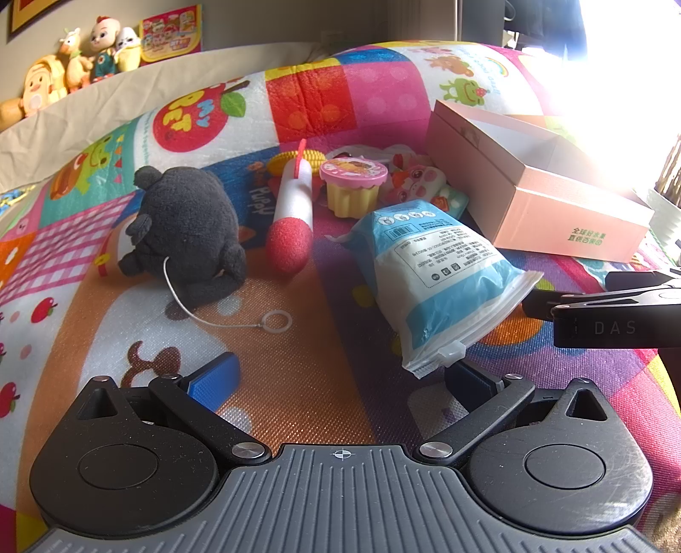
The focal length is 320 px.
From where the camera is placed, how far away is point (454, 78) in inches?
14.00

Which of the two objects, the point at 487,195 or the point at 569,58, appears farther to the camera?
the point at 569,58

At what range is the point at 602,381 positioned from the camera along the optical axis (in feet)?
0.457

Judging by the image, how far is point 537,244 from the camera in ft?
0.712

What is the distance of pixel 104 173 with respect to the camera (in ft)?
1.113

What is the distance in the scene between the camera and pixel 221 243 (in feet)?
0.600

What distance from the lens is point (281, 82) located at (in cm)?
34.3

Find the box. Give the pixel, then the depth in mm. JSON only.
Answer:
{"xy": [553, 204], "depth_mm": 191}

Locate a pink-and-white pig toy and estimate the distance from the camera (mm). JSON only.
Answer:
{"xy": [422, 183], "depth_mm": 245}

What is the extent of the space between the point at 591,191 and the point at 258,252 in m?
0.264

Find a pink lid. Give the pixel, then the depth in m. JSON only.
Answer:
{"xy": [352, 183], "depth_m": 0.238}

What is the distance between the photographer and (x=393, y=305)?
0.494 feet

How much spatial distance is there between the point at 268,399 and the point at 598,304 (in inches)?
6.55

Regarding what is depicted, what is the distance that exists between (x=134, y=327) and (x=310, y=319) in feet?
0.376

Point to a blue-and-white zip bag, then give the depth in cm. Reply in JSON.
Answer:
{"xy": [430, 277], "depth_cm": 14.5}

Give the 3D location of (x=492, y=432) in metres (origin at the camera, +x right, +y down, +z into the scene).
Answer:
(0.039, 0.039, 0.069)

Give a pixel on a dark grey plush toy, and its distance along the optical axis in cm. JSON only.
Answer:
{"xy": [187, 230], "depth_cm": 16.6}

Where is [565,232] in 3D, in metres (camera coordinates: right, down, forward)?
(0.178, -0.039, 0.207)

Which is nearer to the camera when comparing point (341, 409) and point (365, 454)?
point (365, 454)

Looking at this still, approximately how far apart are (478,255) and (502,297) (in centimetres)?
2.6

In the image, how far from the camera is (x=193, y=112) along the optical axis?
0.344m

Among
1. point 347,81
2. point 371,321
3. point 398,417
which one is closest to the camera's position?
point 398,417
